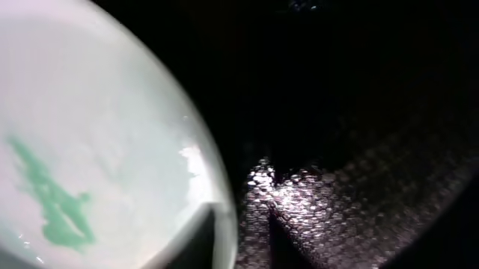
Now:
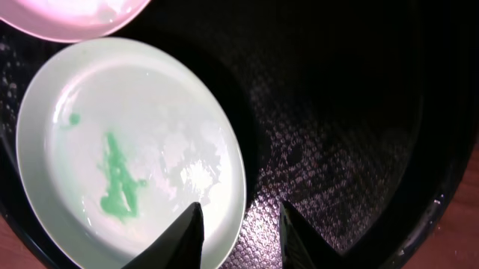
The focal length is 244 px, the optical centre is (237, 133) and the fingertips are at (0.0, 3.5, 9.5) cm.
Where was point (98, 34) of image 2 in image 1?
out of view
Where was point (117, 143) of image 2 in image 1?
[29, 150]
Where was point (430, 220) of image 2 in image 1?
out of view
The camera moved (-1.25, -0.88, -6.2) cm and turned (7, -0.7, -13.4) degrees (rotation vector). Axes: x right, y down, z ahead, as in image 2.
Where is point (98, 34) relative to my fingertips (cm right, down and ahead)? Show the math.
In image 1: out of view, so can't triangulate
Depth by eye ~ 16.2 cm
Right of the camera = (x - centre x) * depth / focal length = (98 - 237) * 16.2 / 244 = -9.2 cm
Down from the camera = (y - centre y) * depth / focal length = (34 - 133) * 16.2 / 244 = -6.6 cm
Offset = (right, down, depth) - fingertips = (-9.2, -6.6, 16.2) - (0.0, 3.5, 9.5) = (-9.2, -10.1, 6.7) cm
Between the fingers? no
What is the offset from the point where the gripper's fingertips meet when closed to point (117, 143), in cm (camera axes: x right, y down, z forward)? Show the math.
In image 1: (29, 150)
Lens distortion: small
Without the rotation = (29, 150) rotated by (-7, 0.7, 13.4) degrees = (32, 131)
Disparity in x = 32 - 117 = -85 px
Pixels from centre = 32 - 237 = -205 px
Depth = (focal length * move right - pixels from centre * move ahead) / disparity = (244 * (-1.25) - (-205) * (-6.2)) / (-85) = (-305 - 1271) / (-85) = -1576 / (-85) = 18.5 cm
Right of the camera = (x - centre x) * depth / focal length = (117 - 237) * 18.5 / 244 = -9.1 cm
Down from the camera = (y - centre y) * depth / focal length = (143 - 133) * 18.5 / 244 = 0.8 cm
Offset = (right, down, depth) - fingertips = (-9.1, 0.8, 18.5) - (0.0, 3.5, 9.5) = (-9.1, -2.7, 9.0) cm
Between the fingers? no
